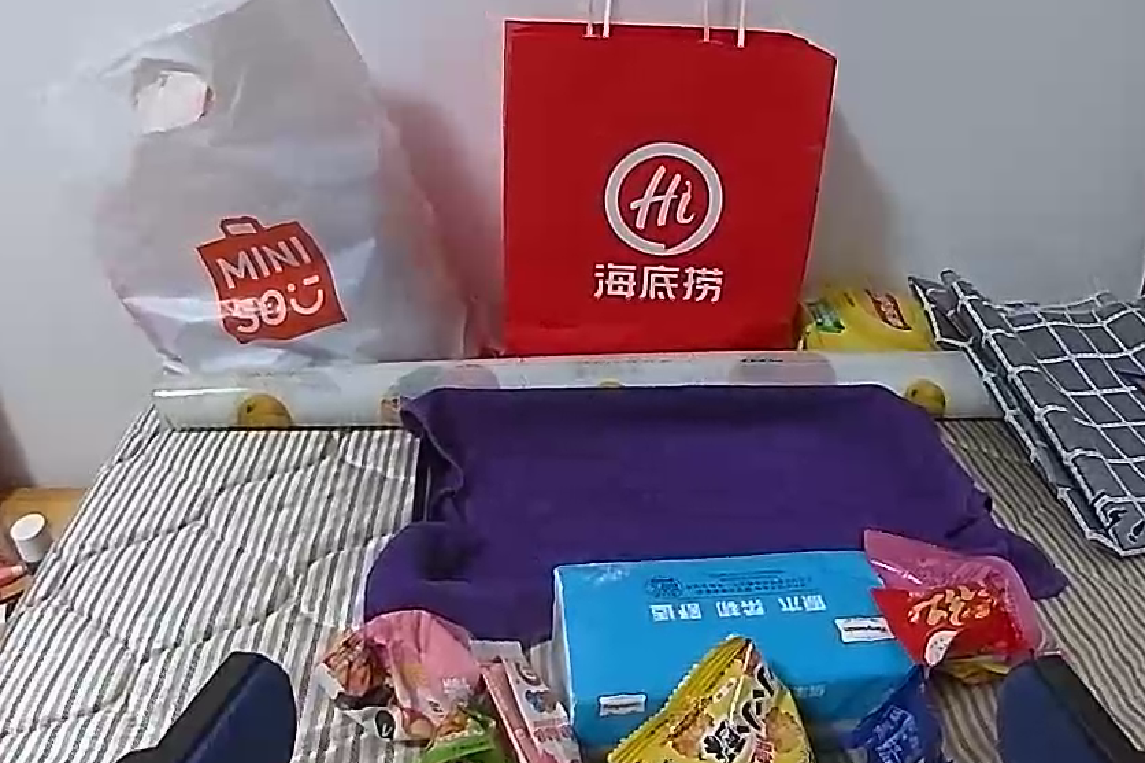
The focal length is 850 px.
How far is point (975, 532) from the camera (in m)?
0.47
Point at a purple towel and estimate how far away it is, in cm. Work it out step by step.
Location: (529, 480)
Edges: (415, 515), (988, 512)
Size in pixels = sqrt((988 - 415)**2 + (515 - 512)**2) = 573 px
True size ~ 33.8 cm
Depth = focal length * true size / size in pixels = 850 * 33.8 / 573 = 50.1 cm
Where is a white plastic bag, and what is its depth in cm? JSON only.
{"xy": [263, 225], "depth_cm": 50.6}
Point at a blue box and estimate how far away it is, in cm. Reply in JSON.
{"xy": [636, 628], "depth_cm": 34.3}
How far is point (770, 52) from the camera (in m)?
0.53
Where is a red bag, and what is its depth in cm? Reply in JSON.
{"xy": [659, 151], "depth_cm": 56.6}
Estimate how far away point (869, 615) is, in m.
0.36
